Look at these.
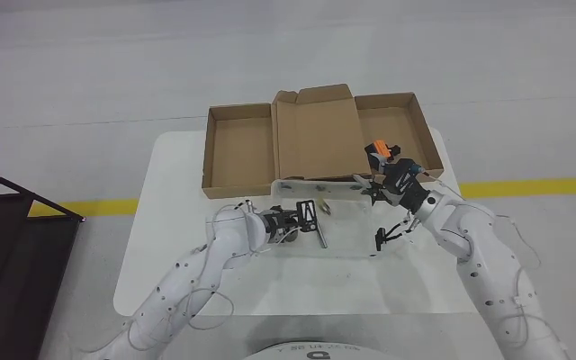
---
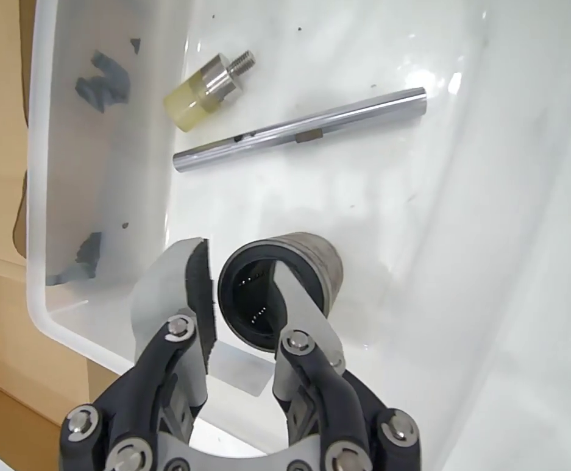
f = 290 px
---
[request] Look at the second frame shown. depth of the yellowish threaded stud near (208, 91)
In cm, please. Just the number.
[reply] 18.9
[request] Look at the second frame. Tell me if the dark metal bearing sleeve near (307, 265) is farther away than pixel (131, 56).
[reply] no
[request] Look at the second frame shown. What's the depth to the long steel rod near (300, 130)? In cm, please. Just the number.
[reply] 18.2
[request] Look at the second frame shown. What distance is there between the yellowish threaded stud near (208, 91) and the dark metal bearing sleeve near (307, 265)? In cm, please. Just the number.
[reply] 13.5
